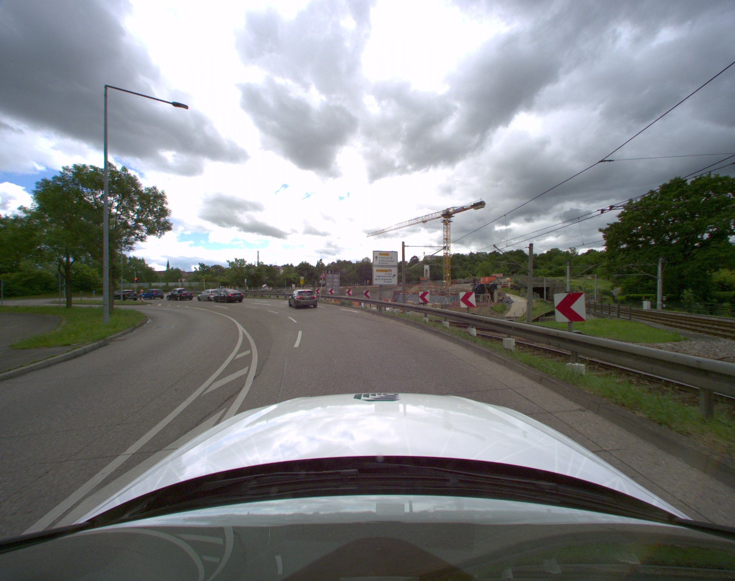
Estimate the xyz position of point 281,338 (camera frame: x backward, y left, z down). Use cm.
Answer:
(-897, 298, 159)

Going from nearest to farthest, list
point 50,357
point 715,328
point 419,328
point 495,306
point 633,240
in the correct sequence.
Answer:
point 50,357
point 419,328
point 715,328
point 633,240
point 495,306

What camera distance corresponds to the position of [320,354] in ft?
21.5

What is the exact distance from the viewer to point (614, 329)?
15.3m

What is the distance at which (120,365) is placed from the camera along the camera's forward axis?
6177 mm

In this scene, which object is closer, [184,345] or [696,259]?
[184,345]

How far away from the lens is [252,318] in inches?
637

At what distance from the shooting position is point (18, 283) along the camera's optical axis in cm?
4933

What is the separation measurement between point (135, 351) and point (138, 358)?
3.91 ft

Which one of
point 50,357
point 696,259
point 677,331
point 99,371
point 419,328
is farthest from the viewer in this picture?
point 696,259

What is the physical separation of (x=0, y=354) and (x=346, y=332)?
29.7 ft

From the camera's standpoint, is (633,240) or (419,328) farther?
(633,240)

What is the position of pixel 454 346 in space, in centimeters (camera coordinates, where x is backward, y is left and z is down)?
(-694, -205, 144)

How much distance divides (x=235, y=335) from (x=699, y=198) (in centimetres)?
5772

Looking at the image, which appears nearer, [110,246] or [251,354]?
[251,354]

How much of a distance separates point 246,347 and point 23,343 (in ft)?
21.9

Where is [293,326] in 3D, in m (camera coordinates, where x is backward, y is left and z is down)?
(-11.61, 3.35, 1.59)

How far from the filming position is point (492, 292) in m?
67.7

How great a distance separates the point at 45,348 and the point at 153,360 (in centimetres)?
416

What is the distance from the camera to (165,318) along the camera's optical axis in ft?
58.5

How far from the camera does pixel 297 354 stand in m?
6.71

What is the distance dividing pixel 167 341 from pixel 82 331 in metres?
4.05

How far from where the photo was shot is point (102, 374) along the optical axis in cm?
550
